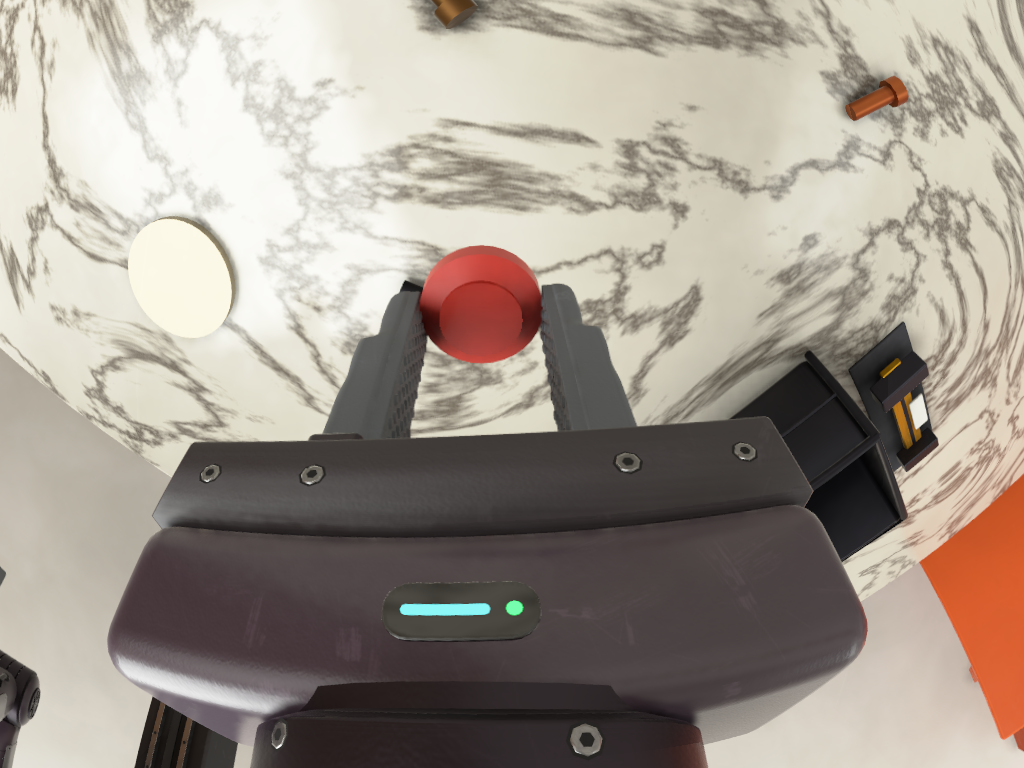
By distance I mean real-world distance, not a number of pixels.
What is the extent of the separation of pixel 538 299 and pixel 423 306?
0.037 metres

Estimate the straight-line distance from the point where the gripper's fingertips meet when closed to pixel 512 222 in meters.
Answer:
0.126

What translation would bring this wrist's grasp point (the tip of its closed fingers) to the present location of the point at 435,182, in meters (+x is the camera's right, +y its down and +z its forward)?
(-0.033, -0.089, 0.088)

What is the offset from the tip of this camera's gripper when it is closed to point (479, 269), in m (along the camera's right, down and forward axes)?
(0.000, -0.010, -0.021)

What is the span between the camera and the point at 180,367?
31.1 cm

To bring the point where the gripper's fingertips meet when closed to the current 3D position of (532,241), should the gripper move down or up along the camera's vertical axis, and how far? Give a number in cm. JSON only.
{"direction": "up", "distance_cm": 6.0}

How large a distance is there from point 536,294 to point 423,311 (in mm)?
37

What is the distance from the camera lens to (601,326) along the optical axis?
31.0 cm

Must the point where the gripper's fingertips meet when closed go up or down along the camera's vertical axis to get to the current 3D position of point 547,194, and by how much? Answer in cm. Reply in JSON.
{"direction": "up", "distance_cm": 8.3}

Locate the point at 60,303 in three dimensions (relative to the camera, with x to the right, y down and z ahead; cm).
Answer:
(-37.3, -6.6, 26.6)

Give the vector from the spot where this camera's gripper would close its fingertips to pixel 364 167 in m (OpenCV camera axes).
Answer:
(-0.073, -0.097, 0.079)

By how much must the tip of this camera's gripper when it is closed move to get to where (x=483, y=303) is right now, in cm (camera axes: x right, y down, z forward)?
(0.1, 0.0, -1.8)

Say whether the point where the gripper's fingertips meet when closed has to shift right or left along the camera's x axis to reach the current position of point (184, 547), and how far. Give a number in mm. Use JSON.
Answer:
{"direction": "left", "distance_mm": 40}

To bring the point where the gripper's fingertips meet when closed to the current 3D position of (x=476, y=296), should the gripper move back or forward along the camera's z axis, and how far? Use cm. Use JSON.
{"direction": "back", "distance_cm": 1.9}

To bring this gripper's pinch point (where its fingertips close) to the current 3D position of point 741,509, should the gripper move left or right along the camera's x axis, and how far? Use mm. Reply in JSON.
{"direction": "right", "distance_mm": 45}

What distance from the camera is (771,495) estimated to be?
0.065m

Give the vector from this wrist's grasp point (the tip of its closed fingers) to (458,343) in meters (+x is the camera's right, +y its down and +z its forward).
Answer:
(-0.007, 0.011, -0.009)

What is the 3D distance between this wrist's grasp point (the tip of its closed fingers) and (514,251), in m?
0.128

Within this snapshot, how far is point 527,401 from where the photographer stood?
0.345 meters

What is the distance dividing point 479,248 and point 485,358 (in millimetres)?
37
